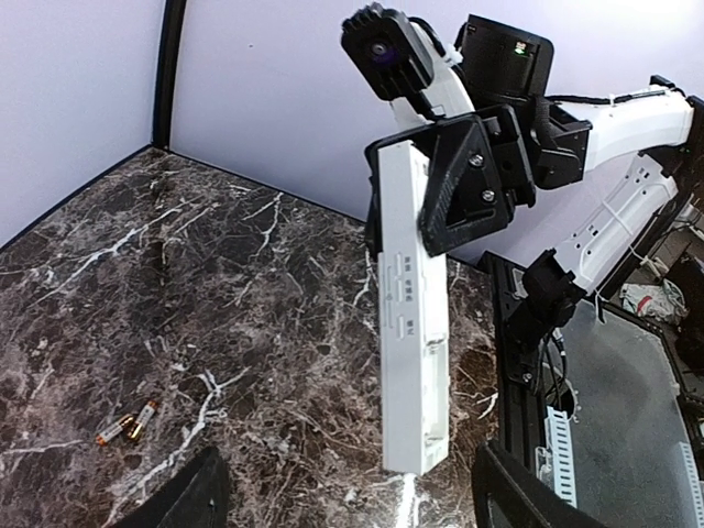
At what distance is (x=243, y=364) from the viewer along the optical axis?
0.393 metres

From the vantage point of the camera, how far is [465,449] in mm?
384

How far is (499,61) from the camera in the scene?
0.224 m

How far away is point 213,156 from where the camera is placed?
0.743 metres

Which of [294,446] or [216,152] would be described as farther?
[216,152]

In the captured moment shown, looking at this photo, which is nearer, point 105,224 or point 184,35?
point 105,224

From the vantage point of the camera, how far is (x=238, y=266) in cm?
50.1

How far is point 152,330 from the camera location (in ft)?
1.265

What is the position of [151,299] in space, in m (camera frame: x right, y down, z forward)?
(-0.231, 0.041, 0.415)

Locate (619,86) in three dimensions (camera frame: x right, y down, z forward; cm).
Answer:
(46.1, -29.9, 46.2)

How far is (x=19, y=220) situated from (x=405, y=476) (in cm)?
62.7

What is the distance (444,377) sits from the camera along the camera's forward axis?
16.3 cm

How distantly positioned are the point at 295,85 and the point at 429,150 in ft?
1.656

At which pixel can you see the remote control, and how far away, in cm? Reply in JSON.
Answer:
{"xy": [413, 364], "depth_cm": 15.3}

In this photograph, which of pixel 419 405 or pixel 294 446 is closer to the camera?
pixel 419 405

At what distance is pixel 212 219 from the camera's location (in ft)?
1.833

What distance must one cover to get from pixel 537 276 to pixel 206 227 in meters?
0.485

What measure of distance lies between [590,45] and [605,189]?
0.884ft
